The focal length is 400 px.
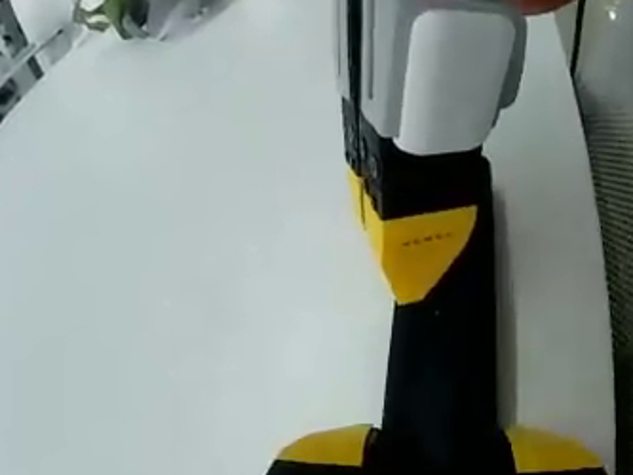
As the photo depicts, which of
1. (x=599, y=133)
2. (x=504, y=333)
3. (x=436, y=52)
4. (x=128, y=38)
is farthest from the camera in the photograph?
(x=128, y=38)

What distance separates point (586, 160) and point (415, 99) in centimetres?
15.4

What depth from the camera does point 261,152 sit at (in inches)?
9.74

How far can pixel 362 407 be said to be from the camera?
5.44 inches

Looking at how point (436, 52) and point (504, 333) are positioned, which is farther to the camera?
point (504, 333)

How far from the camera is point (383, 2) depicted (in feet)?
0.19

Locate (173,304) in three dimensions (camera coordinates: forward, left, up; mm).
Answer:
(199, 76, -34)

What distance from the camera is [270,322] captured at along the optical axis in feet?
0.57

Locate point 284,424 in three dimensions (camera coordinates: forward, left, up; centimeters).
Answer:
(14.4, 1.6, -7.1)

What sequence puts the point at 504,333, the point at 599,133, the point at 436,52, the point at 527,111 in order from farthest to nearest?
the point at 527,111
the point at 599,133
the point at 504,333
the point at 436,52

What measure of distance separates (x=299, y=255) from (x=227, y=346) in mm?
54

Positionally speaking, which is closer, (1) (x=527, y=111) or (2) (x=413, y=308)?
(2) (x=413, y=308)

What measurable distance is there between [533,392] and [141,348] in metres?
0.18

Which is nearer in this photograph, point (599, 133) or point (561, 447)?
point (561, 447)

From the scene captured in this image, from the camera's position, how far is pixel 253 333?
0.567ft

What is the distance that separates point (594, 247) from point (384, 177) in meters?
0.11

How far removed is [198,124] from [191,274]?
5.63 inches

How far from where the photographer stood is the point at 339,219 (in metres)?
0.19

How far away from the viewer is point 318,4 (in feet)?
1.30

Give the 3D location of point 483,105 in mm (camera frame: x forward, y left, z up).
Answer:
(63, -28, 23)

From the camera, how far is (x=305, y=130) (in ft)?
0.81

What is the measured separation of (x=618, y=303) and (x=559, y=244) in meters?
0.04

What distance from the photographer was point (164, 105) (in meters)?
0.35
